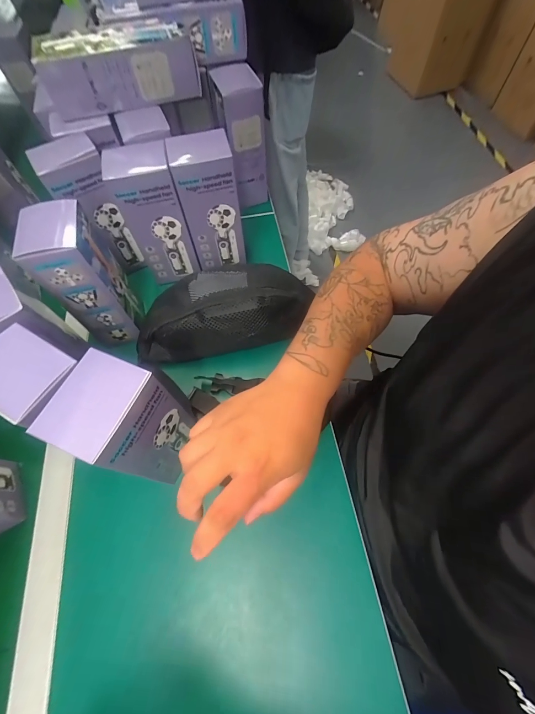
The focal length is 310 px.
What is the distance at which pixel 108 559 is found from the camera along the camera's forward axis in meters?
0.383

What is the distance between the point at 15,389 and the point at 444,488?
14.11 inches

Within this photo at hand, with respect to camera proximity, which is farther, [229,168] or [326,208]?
[326,208]

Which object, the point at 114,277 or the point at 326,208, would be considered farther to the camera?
the point at 326,208

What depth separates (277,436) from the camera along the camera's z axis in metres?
0.263

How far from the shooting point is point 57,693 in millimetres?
297

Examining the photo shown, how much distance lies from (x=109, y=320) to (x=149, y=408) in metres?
0.223

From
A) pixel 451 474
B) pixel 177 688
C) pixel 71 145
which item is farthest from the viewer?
pixel 71 145

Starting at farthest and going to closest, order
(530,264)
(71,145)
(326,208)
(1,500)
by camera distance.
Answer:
(326,208) > (71,145) > (1,500) > (530,264)

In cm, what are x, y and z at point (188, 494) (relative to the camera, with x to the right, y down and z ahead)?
(-6.1, 10.8, 24.1)

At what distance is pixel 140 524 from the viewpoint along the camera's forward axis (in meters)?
0.411

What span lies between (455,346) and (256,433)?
18.2 centimetres

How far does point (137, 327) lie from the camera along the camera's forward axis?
0.466 meters

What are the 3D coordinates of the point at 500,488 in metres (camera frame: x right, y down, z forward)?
(0.159, 0.089, 0.209)

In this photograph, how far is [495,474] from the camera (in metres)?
0.213

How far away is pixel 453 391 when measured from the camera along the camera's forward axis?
0.822 ft

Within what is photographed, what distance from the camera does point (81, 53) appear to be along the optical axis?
1.226 feet

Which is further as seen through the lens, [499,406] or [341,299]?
[341,299]

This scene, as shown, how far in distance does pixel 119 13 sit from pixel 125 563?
73.6cm

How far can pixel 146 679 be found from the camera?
316mm

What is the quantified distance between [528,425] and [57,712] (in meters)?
0.478

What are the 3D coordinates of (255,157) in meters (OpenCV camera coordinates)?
(-0.021, -0.353, 0.545)

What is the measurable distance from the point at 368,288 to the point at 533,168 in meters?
0.167
